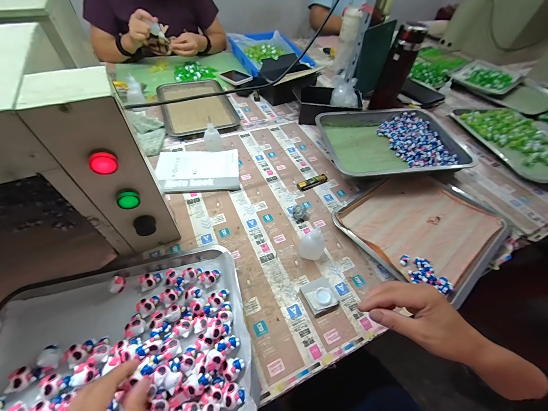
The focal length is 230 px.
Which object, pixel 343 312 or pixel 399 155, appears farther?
pixel 399 155

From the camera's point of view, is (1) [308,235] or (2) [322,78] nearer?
(1) [308,235]

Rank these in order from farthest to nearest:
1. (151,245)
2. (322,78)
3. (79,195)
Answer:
(322,78) > (151,245) > (79,195)

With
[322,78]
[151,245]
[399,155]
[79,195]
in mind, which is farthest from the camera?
[322,78]

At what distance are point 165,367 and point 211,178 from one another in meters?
0.366

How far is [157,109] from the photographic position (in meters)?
0.712

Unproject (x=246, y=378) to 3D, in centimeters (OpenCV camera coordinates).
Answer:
(-3.5, 22.2, 29.9)

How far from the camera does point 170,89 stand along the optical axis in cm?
77.6

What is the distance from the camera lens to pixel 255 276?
414mm

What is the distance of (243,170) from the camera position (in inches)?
23.03

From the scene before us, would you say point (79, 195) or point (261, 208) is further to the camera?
point (261, 208)

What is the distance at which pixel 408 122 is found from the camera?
626mm

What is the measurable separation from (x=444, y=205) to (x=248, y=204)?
439mm

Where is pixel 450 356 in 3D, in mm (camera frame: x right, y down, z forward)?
(195, 168, 258)

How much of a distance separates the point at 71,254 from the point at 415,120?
2.714 feet

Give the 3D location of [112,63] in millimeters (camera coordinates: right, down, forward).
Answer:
(-613, -541, 887)

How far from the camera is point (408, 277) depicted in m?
0.423

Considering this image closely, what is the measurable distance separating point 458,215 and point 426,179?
103 mm

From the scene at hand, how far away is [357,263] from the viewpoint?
1.452 feet

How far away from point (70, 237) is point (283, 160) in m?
0.473

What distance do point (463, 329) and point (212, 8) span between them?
1239 millimetres

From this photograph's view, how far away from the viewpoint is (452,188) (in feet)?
1.753

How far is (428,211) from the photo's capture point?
518 mm
